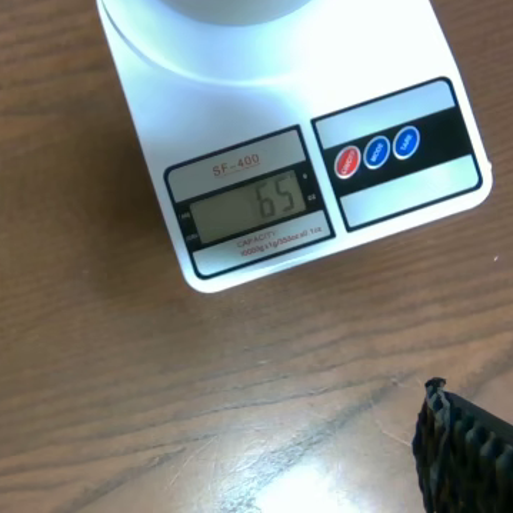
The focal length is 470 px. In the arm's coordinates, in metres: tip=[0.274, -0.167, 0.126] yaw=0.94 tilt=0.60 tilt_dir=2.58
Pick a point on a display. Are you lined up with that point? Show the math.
Display: pixel (266, 200)
Spot straight below the gripper: (212, 363)
Offset right in the image ≈ 0.026 m
Offset up in the image ≈ 0.077 m
Image right, in the arm's axes = (cos(yaw), sin(yaw)) = (cos(0.94), sin(0.94)) = (0.590, 0.808)
Image up, in the arm's axes = (-sin(yaw), cos(yaw)) = (-0.808, 0.590)
Move = offset right × image right + offset up × image up = 0.026 × (0.590, 0.808) + 0.077 × (-0.808, 0.590) = (-0.047, 0.066) m
New position = tip + move = (0.274, -0.167) + (-0.047, 0.066) = (0.227, -0.101) m
Length of the move = √((-0.047)² + 0.066²) = 0.081 m
Lined up (within 0.02 m)? 0.081 ≥ 0.02, so no
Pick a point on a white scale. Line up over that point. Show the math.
White scale: pixel (305, 119)
Spot straight below the gripper: (212, 363)
Offset right in the image ≈ 0.043 m
Offset up in the image ≈ 0.113 m
Image right, in the arm's axes = (cos(yaw), sin(yaw)) = (cos(0.94), sin(0.94)) = (0.590, 0.808)
Image up, in the arm's axes = (-sin(yaw), cos(yaw)) = (-0.808, 0.590)
Move = offset right × image right + offset up × image up = 0.043 × (0.590, 0.808) + 0.113 × (-0.808, 0.590) = (-0.066, 0.101) m
New position = tip + move = (0.274, -0.167) + (-0.066, 0.101) = (0.208, -0.066) m
Length of the move = √((-0.066)² + 0.101²) = 0.121 m
Lined up to begin with (within 0.02 m)? 0.121 ≥ 0.02, so no
